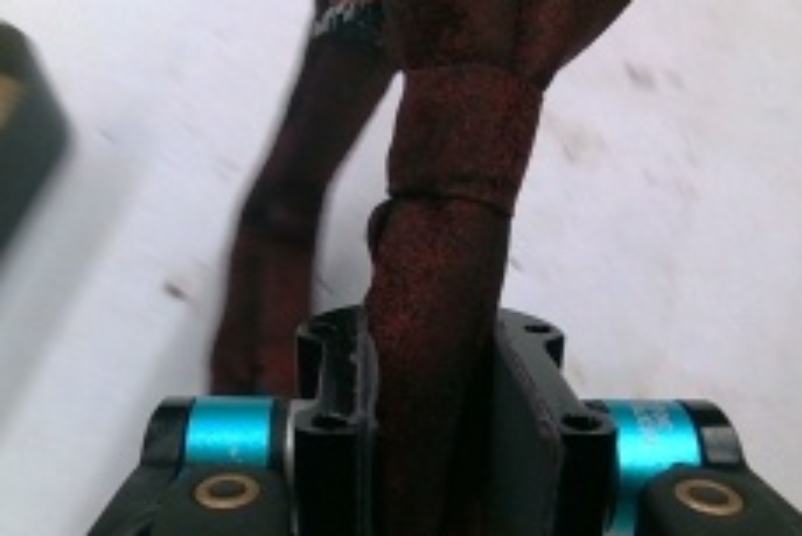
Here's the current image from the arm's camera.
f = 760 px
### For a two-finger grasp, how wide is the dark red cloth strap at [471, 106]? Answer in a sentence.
Side to side, the width of the dark red cloth strap at [471, 106] is about 14 mm.

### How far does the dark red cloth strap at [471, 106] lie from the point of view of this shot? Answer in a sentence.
The camera's distance to the dark red cloth strap at [471, 106] comes out to 76 mm.

